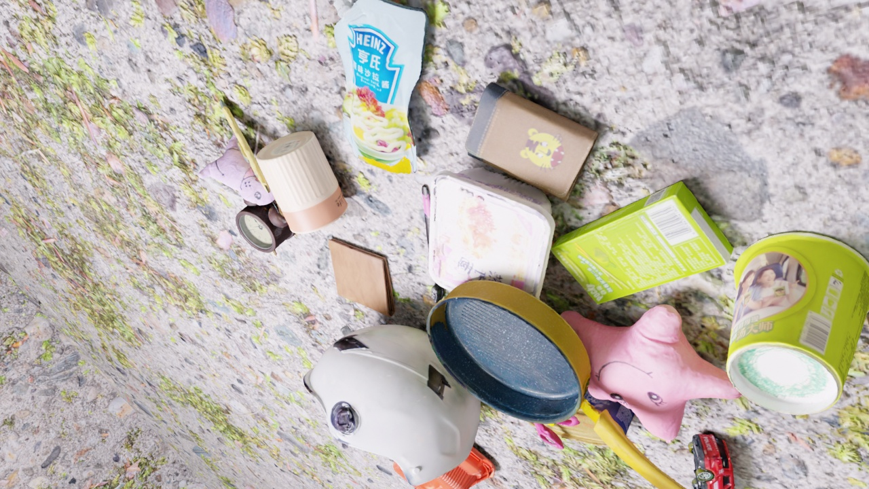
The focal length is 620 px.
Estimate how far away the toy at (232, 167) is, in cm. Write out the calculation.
Edge pixels: (220, 156), (270, 203)
Actual span: about 9.4 cm
Span in the image = sqrt((270 - 220)^2 + (203 - 156)^2) = 69 px
Depth = focal length * actual span / span in the image = 620 * 9.4 / 69 = 84.5 cm
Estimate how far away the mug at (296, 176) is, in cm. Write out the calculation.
Edge pixels: (281, 137), (324, 227)
Actual span: about 12.9 cm
Span in the image = sqrt((324 - 281)^2 + (227 - 137)^2) = 100 px
Depth = focal length * actual span / span in the image = 620 * 12.9 / 100 = 80.0 cm
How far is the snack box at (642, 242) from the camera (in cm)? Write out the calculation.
Edge pixels: (576, 281), (711, 217)
Actual span: about 14.7 cm
Span in the image = sqrt((711 - 576)^2 + (281 - 217)^2) = 149 px
Depth = focal length * actual span / span in the image = 620 * 14.7 / 149 = 61.2 cm
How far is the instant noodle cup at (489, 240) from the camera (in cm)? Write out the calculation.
Edge pixels: (426, 230), (554, 230)
Actual span: about 14.1 cm
Span in the image = 554 - 426 = 128 px
Depth = focal length * actual span / span in the image = 620 * 14.1 / 128 = 68.3 cm
